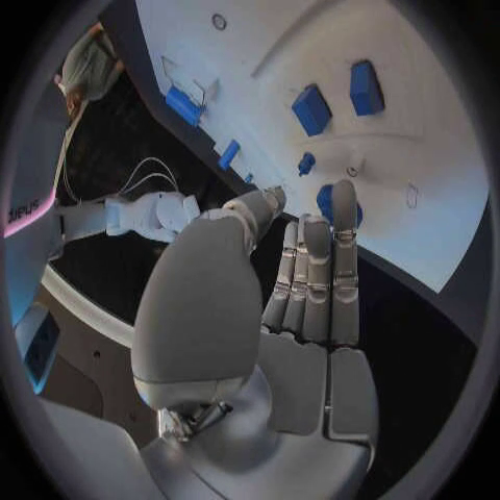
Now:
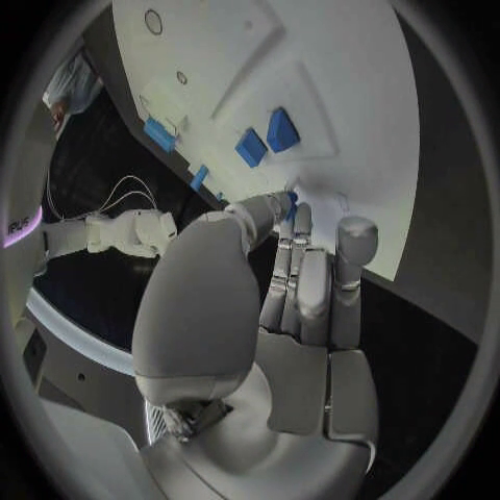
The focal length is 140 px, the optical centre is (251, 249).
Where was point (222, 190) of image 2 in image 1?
[253, 171]
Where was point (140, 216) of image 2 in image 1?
[161, 199]
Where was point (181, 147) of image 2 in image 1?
[207, 122]
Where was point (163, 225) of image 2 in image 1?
[185, 209]
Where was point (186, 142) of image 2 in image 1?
[214, 114]
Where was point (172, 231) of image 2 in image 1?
[196, 215]
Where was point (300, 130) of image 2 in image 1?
[386, 95]
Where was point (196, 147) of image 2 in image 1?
[227, 119]
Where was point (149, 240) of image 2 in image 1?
[171, 224]
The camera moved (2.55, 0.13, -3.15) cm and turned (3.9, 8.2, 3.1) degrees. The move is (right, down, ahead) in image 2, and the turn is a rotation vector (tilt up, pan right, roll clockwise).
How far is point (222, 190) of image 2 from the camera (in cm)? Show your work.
In image 1: (253, 171)
Lens distortion: too large to triangulate
Depth by eye ≈ 28.9 cm
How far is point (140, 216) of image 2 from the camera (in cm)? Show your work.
In image 1: (161, 199)
Lens distortion: too large to triangulate
Depth by eye ≈ 33.1 cm
